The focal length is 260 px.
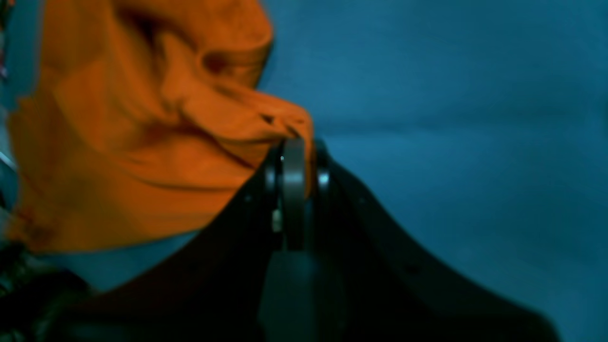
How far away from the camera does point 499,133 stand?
95 mm

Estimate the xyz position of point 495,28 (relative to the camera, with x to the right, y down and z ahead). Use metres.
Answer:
(0.068, -0.051, 0.092)

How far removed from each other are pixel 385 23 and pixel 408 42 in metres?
0.013

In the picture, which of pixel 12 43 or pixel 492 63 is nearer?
pixel 492 63

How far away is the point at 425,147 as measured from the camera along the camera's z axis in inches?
4.26

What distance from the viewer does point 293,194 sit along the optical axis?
0.093m

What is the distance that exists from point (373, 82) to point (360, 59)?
0.012 meters

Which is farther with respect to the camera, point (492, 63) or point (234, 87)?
point (234, 87)

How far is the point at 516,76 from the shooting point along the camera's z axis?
0.091 m

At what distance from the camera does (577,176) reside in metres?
0.086

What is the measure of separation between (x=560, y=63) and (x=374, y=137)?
0.217 feet

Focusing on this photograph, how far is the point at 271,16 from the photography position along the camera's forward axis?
137 mm

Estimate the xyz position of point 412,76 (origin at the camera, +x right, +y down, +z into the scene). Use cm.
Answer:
(4.4, -3.9, 10.7)

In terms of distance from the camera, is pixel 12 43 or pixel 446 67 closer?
pixel 446 67

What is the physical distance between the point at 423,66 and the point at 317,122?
0.053 m

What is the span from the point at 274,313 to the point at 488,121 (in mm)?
146

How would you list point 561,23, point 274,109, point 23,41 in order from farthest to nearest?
point 23,41 > point 274,109 > point 561,23

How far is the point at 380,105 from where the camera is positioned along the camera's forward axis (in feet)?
0.378

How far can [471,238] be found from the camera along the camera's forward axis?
103 mm

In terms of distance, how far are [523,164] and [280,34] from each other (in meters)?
0.122

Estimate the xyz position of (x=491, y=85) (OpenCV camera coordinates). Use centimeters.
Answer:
(6.9, -3.1, 9.5)

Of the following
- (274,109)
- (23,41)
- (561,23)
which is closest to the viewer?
(561,23)

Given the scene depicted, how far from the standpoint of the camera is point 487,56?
0.309 ft
